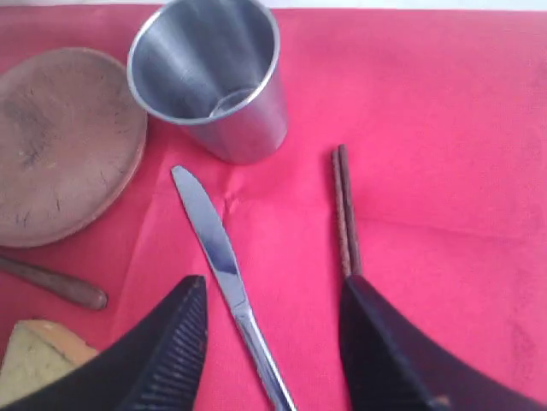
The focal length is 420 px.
### Check whether the distance from the camera to pixel (188,292) exceeds 20 cm. (yes/no)
no

### what is distance of pixel (449,64) to the camera
25.2 cm

### How far off is pixel (454,341) from pixel (450,53)?
16.3 cm

### Pixel (64,238) vs pixel (465,294): is the first one farther from the camera? (yes/no)
yes

### Tell me how far it is between pixel (449,64) and pixel (465,294).
13.3 cm

### I'd like the distance from the camera to pixel (454,341).
21.0 cm

### I want to know how far pixel (188,292) is from pixel (64,238).
20.8 cm

